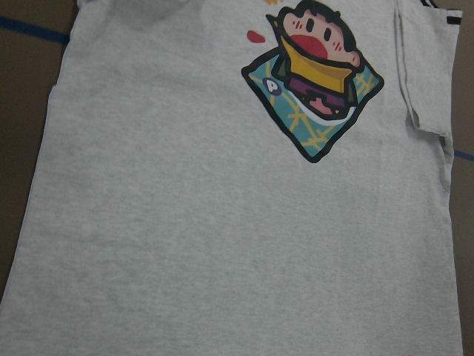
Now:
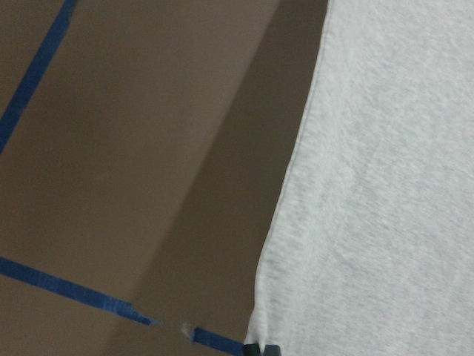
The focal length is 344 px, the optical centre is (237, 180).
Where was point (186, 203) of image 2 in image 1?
out of view
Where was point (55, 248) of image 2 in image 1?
out of view
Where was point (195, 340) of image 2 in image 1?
out of view
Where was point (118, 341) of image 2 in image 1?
out of view
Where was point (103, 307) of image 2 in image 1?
out of view
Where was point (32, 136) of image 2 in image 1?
out of view
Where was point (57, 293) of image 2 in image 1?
out of view
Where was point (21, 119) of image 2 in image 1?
out of view
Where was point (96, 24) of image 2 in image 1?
out of view
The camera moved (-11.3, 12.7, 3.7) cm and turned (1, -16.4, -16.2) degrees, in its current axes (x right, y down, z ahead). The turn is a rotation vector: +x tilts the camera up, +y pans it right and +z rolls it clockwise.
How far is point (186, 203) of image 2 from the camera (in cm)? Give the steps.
Match in image 1: out of view, so can't triangulate
Depth by eye: about 24.3 cm
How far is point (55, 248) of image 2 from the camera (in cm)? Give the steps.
Match in image 1: out of view, so can't triangulate
Depth by eye: about 22.6 cm
